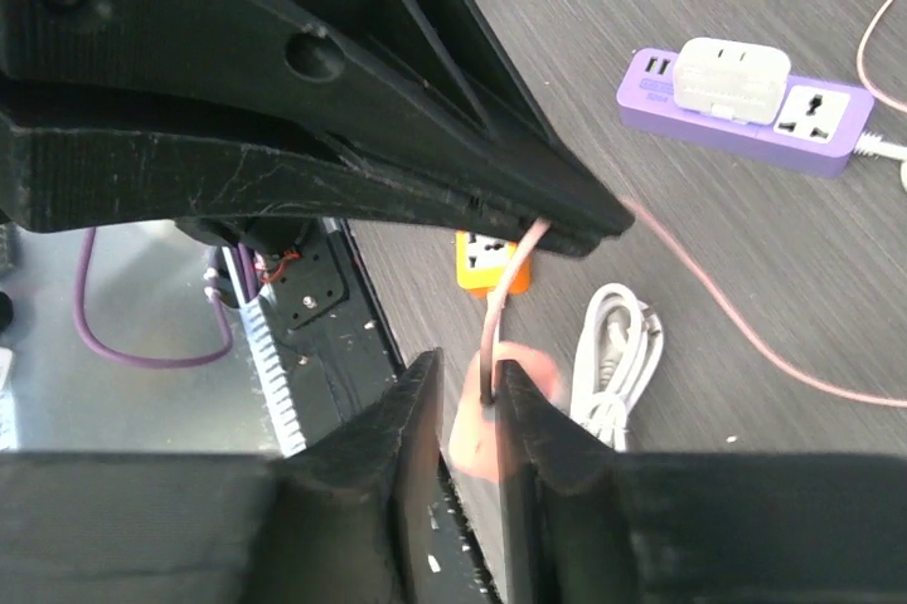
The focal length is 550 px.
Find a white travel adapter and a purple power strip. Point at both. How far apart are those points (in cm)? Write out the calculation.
White travel adapter: at (728, 74), depth: about 32.3 cm
Purple power strip: at (806, 141), depth: about 34.5 cm
Offset in the image plane: about 6.9 cm
Depth offset = 34.5 - 32.3 = 2.2 cm
Total distance = sqrt(offset in the image plane^2 + depth offset^2) = sqrt(6.9^2 + 2.2^2) = 7.2 cm
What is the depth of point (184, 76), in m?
0.085
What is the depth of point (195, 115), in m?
0.093
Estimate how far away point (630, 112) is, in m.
0.401
